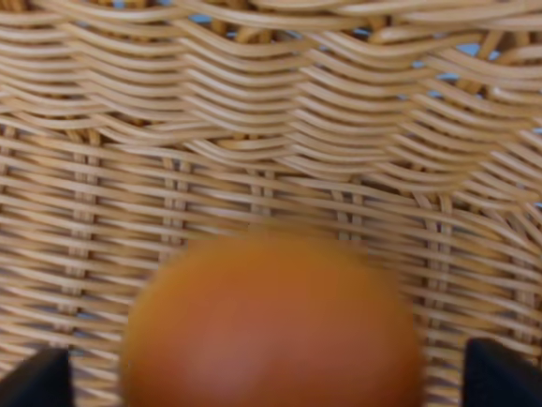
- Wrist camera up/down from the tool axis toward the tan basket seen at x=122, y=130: up
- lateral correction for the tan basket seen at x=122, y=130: left
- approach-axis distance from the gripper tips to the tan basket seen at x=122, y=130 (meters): 0.05
